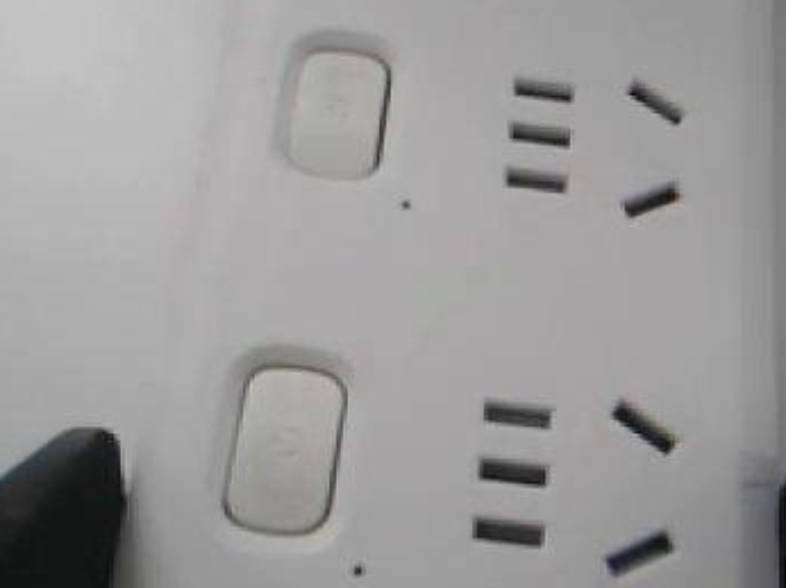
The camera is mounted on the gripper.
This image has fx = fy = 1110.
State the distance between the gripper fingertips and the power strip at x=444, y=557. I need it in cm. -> 1.4
